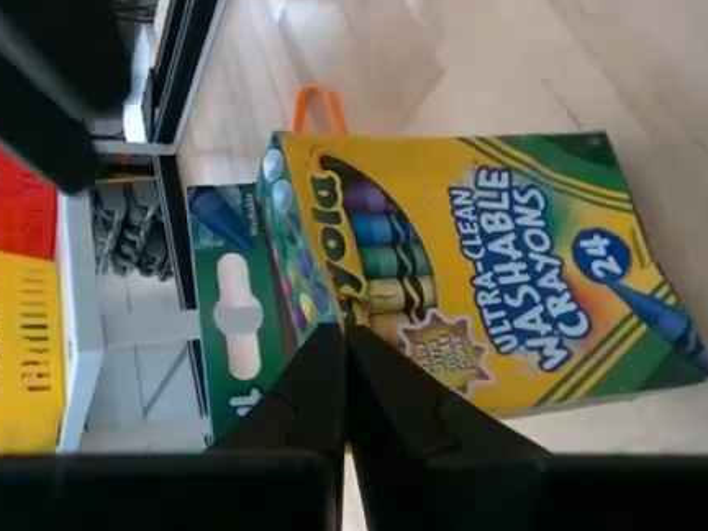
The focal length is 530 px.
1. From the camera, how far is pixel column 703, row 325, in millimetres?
That's 147 mm.
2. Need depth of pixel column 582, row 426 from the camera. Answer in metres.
I'd say 0.176 m.
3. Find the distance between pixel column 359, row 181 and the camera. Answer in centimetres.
12.6 cm from the camera.
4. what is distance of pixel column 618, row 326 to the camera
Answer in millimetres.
135 mm.
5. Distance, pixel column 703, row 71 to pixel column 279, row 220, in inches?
~4.6 in
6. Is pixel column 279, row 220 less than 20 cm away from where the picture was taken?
Yes.
